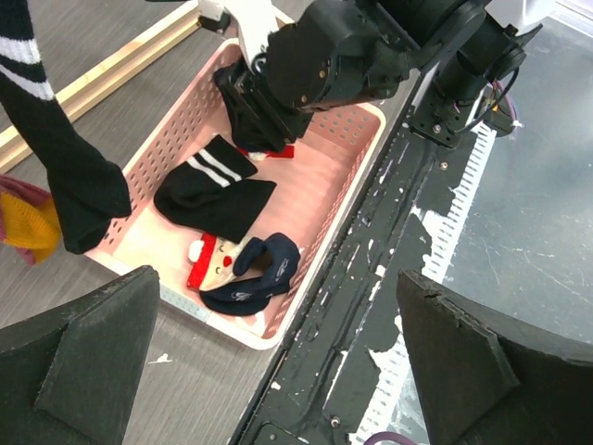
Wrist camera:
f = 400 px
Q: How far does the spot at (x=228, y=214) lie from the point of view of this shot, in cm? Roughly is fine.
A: About 45 cm
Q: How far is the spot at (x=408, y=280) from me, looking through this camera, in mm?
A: About 136 mm
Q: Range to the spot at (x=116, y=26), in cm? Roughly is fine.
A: About 54 cm
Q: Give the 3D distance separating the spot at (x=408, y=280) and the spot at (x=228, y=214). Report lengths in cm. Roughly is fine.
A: About 33 cm
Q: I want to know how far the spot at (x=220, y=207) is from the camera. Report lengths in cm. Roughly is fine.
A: About 44 cm
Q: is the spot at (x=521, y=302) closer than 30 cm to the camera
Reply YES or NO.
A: NO
